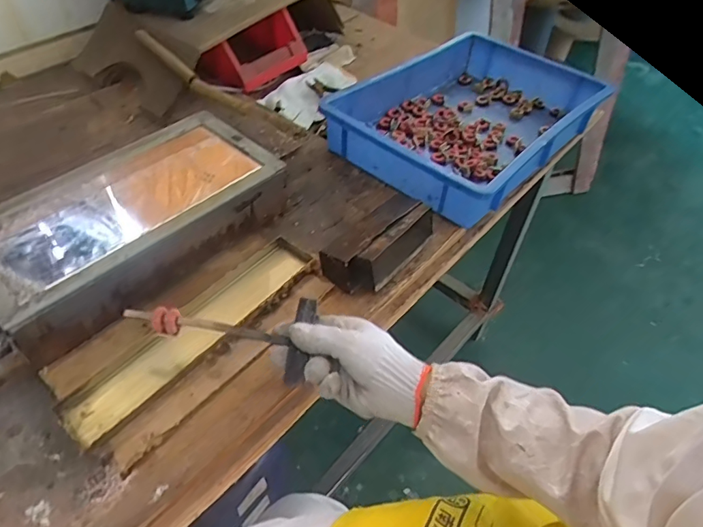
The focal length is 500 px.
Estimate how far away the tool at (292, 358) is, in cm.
47.4
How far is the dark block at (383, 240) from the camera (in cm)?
60.4
